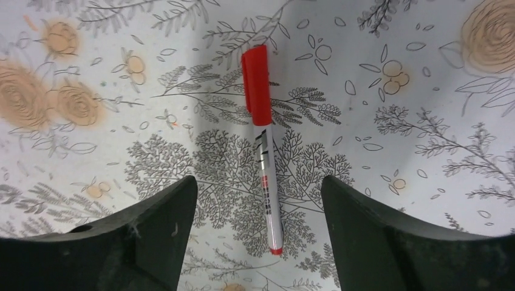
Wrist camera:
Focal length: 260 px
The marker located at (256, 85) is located 5.3cm from the end effector's fingertips.
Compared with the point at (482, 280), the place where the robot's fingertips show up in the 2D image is higher.
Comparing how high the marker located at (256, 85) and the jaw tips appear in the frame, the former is higher.
